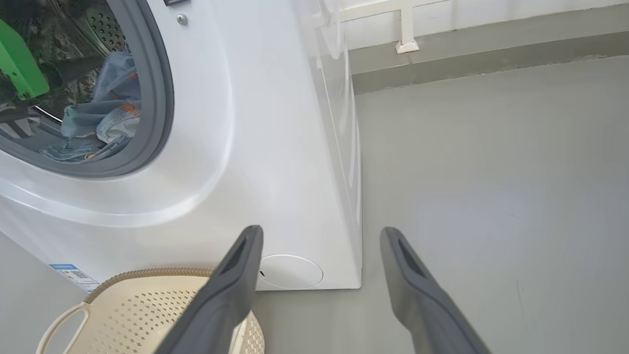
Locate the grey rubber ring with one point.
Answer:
(158, 90)

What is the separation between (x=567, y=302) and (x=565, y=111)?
0.50 meters

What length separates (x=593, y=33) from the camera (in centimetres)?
80.7

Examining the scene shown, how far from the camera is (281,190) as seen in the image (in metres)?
0.33

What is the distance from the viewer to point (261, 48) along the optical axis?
23.1 cm

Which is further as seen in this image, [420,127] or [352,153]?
[420,127]

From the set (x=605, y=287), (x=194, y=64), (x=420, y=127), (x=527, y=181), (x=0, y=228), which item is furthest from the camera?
(x=420, y=127)

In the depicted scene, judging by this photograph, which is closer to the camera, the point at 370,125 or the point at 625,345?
the point at 625,345

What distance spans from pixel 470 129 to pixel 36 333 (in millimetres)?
1059

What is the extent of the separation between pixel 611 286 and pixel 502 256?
0.461 feet

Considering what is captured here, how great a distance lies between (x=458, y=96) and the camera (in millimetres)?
842

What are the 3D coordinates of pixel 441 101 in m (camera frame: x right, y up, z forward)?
(0.364, 0.214, 0.845)

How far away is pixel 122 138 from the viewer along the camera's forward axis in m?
0.35

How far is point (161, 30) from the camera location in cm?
24.8

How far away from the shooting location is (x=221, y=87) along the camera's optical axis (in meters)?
0.27

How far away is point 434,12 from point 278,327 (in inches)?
40.82

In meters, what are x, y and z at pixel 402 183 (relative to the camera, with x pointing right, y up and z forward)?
(0.190, -0.015, 0.636)

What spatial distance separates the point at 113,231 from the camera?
424 millimetres

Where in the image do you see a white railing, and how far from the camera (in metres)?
[406, 6], 0.871 metres
